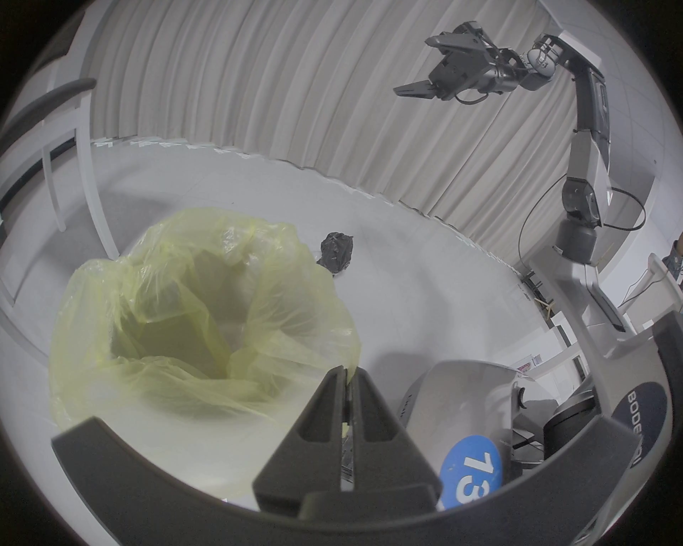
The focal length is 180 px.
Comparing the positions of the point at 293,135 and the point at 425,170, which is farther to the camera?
the point at 425,170

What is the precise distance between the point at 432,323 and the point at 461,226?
4.903ft

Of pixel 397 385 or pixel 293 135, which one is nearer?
pixel 397 385

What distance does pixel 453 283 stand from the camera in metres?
0.894

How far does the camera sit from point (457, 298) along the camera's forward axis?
2.666 ft

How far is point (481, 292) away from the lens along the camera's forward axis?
988mm

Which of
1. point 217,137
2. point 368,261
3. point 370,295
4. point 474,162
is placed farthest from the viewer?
point 474,162

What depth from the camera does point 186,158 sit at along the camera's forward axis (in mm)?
742

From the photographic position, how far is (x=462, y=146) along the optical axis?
1.045 meters

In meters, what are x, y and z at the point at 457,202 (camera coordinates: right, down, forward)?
(1.044, -0.633, 1.422)

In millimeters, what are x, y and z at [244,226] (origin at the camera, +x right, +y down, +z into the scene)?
(-109, -52, 189)

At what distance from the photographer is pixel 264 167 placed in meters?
0.972

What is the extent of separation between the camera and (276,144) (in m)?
1.003

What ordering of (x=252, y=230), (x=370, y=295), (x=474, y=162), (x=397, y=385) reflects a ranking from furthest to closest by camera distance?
(x=474, y=162), (x=370, y=295), (x=397, y=385), (x=252, y=230)

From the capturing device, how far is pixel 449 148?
1.076 metres

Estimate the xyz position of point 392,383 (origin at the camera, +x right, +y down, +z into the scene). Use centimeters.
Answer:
(13.1, 28.1, 41.5)

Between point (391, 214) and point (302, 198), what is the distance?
0.641 m

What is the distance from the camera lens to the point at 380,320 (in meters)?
0.544

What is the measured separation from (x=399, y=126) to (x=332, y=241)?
111.8cm

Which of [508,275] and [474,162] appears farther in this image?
[508,275]

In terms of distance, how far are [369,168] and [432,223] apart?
2.420 feet

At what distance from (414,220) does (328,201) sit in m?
0.746

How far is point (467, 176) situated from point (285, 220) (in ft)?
4.888
